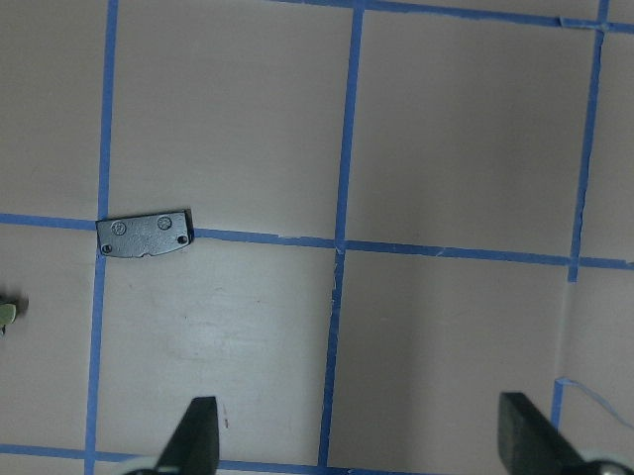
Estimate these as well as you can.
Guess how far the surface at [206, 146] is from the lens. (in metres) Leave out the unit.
0.460

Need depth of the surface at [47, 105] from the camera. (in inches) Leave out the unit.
17.9

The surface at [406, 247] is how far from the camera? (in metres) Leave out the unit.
0.470

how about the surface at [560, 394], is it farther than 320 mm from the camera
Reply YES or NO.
YES

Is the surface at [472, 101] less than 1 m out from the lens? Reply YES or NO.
YES

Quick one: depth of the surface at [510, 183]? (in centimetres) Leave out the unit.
46.9

